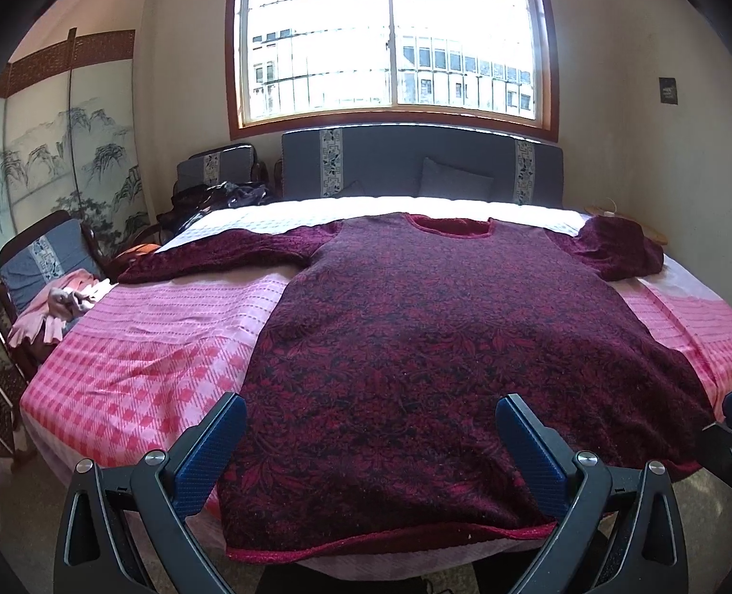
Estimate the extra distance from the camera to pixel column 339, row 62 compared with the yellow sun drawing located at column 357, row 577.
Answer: I can't see the yellow sun drawing here.
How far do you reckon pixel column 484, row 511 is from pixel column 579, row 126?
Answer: The estimated distance from pixel column 579, row 126 to pixel column 484, row 511 is 209.0 centimetres.
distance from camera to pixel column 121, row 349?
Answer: Judging by eye, pixel column 121, row 349 is 25.9 centimetres from the camera.
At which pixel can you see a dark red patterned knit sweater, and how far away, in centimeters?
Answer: column 445, row 349, 21.9 centimetres
